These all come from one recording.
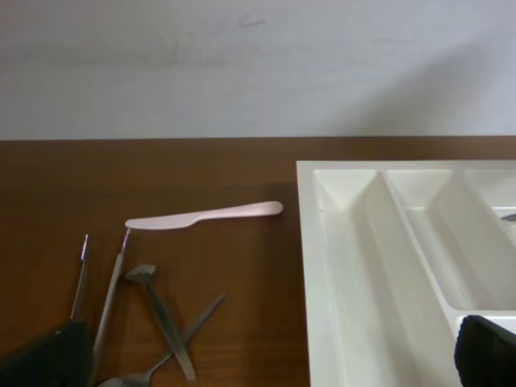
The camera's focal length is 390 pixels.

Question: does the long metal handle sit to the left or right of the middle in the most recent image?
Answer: Left

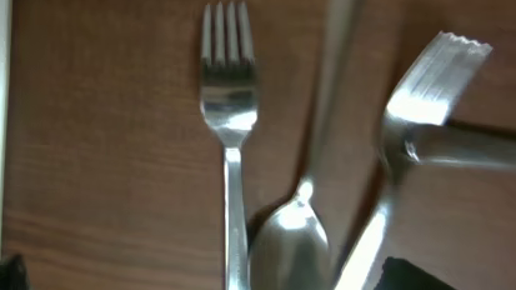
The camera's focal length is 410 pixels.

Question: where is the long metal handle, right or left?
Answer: Right

